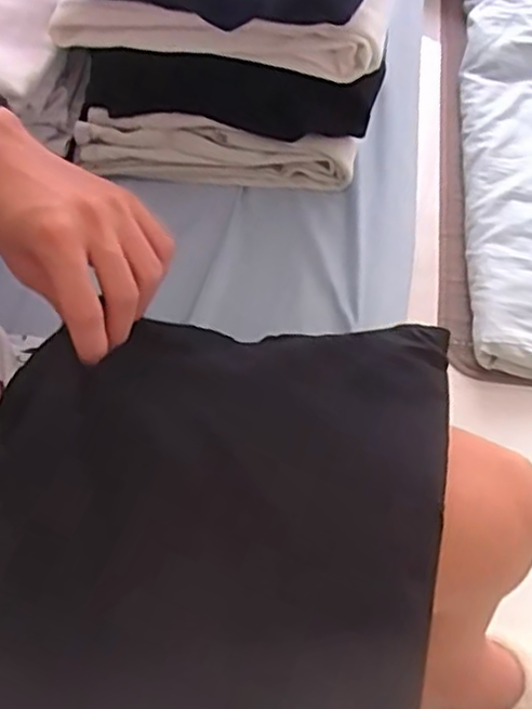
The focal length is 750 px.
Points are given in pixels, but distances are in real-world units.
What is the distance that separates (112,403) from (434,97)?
1.242 metres

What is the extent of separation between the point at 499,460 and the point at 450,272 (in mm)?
757

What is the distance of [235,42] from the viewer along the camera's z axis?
0.551 meters

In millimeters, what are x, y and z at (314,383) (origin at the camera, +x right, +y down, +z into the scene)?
(29, 17, 456)

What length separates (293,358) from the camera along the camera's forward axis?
1.549 ft

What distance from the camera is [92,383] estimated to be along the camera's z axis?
43.2 centimetres

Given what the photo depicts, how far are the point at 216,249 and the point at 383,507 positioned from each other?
293 mm

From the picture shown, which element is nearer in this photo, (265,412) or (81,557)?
(81,557)

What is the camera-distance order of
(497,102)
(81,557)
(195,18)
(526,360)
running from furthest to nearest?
(497,102)
(526,360)
(195,18)
(81,557)

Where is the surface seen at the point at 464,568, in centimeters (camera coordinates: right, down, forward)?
(12.2, 13.1, 47.7)

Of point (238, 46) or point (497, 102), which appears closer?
point (238, 46)

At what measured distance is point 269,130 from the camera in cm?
60.0

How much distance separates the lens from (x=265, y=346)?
484 mm

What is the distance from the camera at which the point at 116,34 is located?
542mm

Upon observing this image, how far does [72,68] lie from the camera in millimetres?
677

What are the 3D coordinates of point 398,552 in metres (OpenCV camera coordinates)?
(0.071, 0.106, 0.416)

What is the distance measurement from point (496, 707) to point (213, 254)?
56.7 cm

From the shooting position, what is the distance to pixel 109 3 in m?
0.538

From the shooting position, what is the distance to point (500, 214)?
45.89 inches

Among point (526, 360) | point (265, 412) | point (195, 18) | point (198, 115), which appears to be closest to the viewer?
point (265, 412)

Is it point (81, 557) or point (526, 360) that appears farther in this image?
point (526, 360)

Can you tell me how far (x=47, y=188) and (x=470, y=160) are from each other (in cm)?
97.9

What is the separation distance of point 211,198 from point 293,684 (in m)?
0.398
